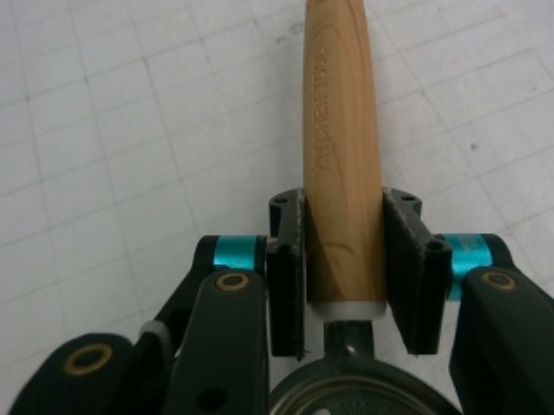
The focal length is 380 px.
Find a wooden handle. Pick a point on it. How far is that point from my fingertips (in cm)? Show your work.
Where the fingertips would meet: at (333, 235), depth ≈ 11.2 cm
Wooden handle: at (341, 180), depth ≈ 8.7 cm
Ahead = object depth - fingertip depth = 8.7 - 11.2 = -2.5 cm
Right of the fingertips ≈ 0.0 cm
Down from the fingertips ≈ -1.4 cm
Total distance = sqrt(ahead^2 + right^2 + down^2) = sqrt((-2.5)^2 + 0.0^2 + (-1.4)^2) = 2.9 cm
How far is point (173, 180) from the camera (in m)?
0.133
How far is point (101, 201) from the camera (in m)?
0.131
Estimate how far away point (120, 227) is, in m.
0.128
